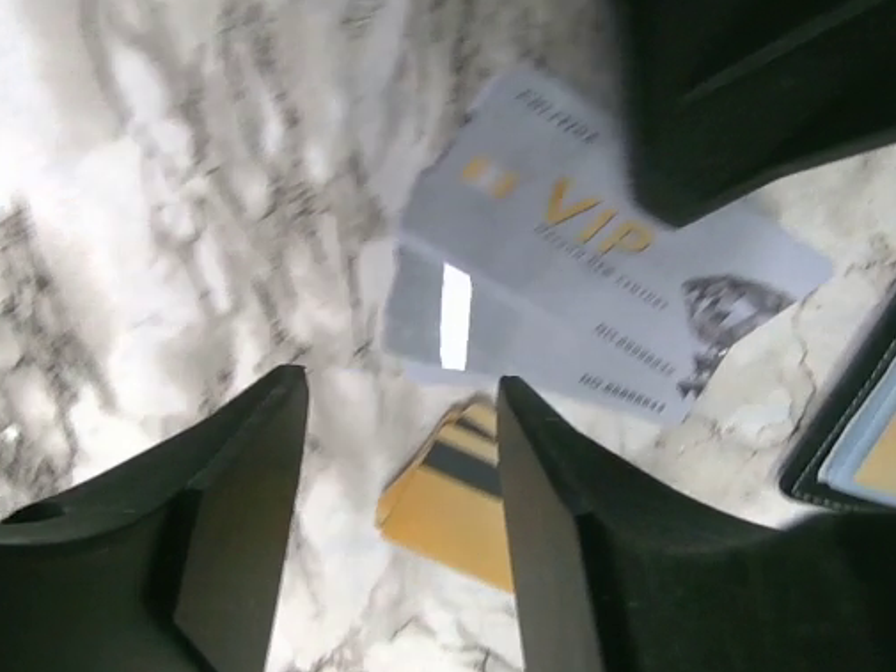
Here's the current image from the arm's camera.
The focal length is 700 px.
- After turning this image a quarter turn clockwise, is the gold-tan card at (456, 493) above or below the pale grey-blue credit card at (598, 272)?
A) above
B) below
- A)
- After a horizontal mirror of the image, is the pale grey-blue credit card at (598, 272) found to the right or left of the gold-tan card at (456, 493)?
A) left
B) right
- A)
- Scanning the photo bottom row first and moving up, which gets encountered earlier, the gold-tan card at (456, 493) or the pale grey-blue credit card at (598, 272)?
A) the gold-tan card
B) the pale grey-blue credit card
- A)
